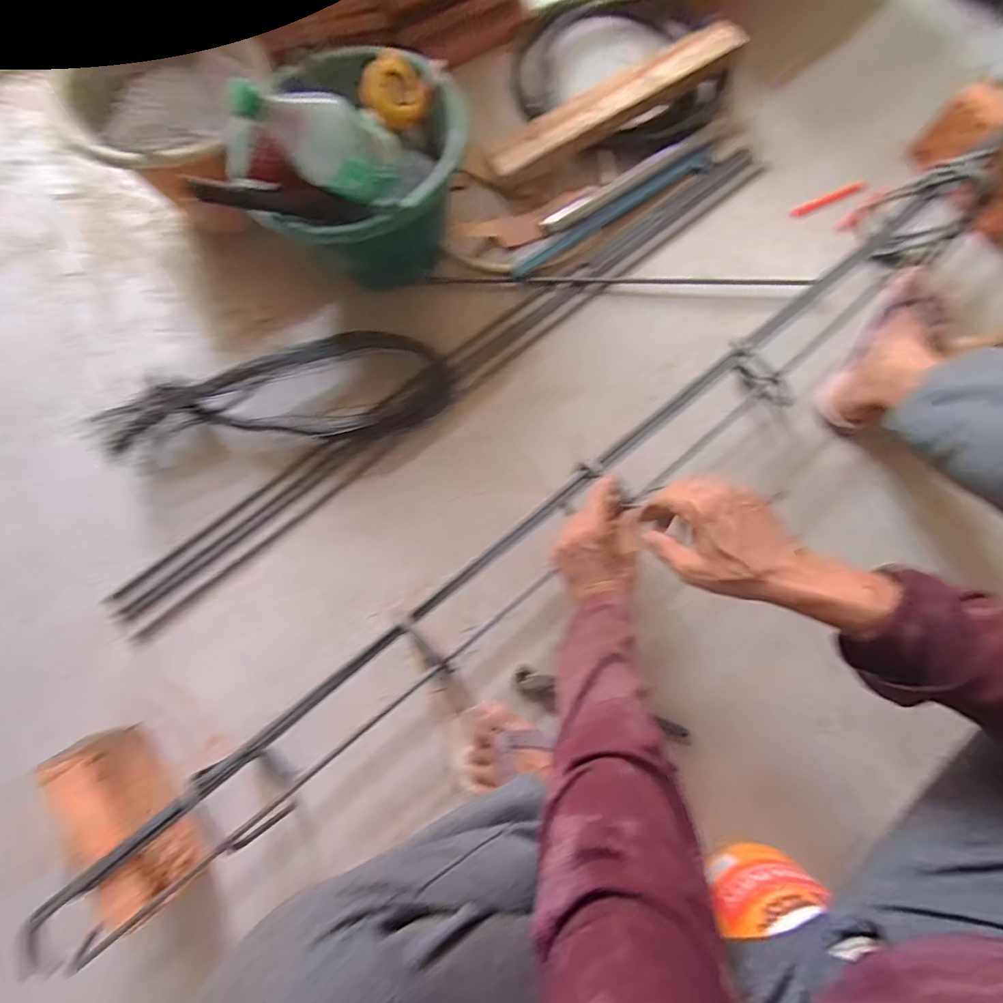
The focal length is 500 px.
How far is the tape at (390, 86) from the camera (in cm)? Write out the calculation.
Endpoints: (366, 65), (425, 117)
Physical span ≈ 9.6 cm
Span in pixels = sqrt((425 - 366)^2 + (117 - 65)^2) = 79 px
Depth = focal length * physical span / span in pixels = 500 * 9.6 / 79 = 60.8 cm
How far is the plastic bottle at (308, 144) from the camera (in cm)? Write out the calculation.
Endpoints: (227, 125), (401, 159)
Physical span ≈ 18.8 cm
Span in pixels = sqrt((401 - 227)^2 + (159 - 125)^2) = 177 px
Depth = focal length * physical span / span in pixels = 500 * 18.8 / 177 = 53.1 cm
